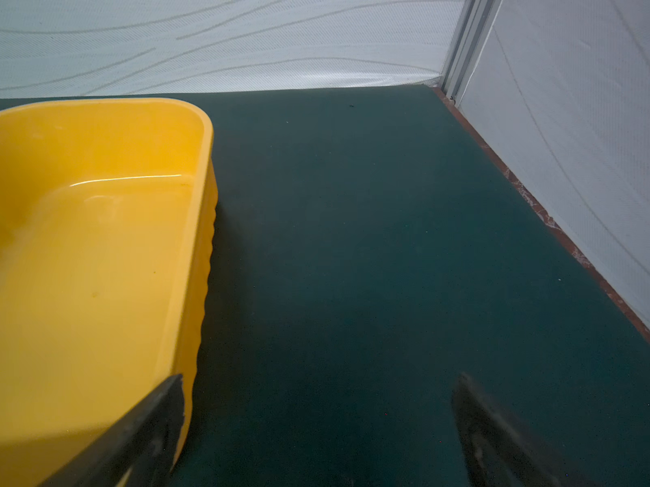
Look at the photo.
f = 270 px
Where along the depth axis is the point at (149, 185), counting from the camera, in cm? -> 23.3 cm
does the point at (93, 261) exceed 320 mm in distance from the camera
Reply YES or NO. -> NO
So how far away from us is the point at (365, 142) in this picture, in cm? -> 29.9 cm
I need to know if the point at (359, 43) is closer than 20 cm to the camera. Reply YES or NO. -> NO
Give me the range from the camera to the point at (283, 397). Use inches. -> 6.0 in
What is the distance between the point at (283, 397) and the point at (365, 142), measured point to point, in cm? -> 24.4 cm
